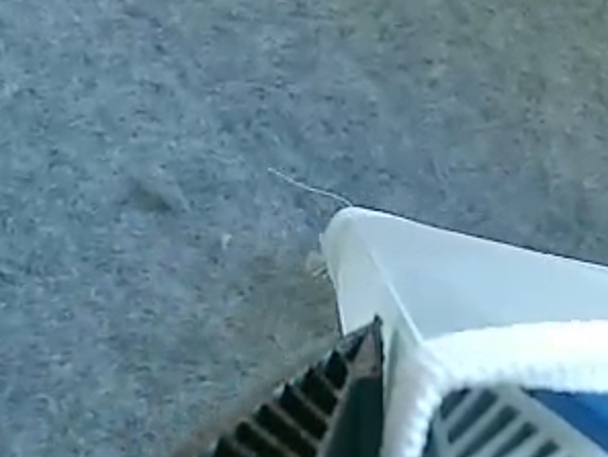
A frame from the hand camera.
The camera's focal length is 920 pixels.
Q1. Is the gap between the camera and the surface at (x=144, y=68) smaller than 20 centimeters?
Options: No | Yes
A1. No

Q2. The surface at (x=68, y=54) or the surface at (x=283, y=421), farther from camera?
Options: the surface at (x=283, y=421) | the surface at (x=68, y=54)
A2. the surface at (x=68, y=54)

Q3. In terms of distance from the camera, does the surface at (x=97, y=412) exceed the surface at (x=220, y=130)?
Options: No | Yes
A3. No

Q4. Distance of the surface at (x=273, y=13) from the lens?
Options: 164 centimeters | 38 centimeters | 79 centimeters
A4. 38 centimeters

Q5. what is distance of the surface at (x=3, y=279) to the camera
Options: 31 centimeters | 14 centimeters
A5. 31 centimeters

